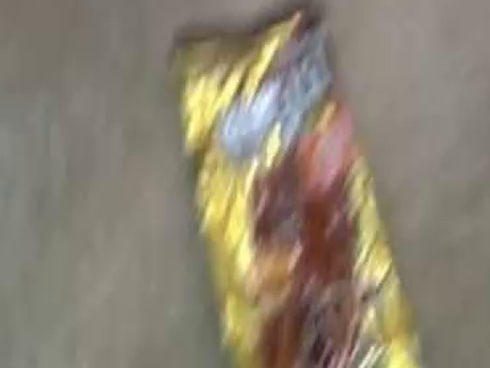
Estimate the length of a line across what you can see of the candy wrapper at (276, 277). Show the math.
Physical size ≈ 7.4 cm
Opposite edges: (214, 290), (390, 254)
Apparent size = sqrt((390 - 214)^2 + (290 - 254)^2) = 180 px
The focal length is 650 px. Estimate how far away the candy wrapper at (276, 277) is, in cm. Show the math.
Distance = focal length * physical size / apparent size = 650 * 7.4 / 180 = 26.7 cm
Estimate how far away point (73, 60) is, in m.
0.347
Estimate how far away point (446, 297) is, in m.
0.262
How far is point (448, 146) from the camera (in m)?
0.285
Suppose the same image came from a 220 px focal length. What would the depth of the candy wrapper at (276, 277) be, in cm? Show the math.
Distance = focal length * physical size / apparent size = 220 * 7.4 / 180 = 9.0 cm
